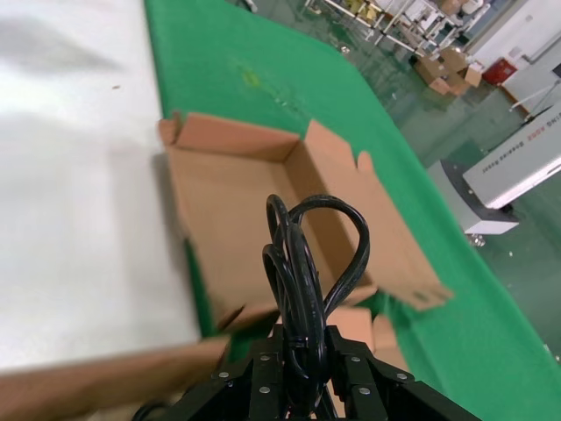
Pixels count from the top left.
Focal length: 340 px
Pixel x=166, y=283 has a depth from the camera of 33 cm.
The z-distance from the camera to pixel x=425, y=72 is 451 cm.
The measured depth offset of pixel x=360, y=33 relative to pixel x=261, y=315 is 408 cm.
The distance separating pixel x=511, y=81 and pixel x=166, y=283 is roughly 752 cm.
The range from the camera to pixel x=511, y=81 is 608 cm.
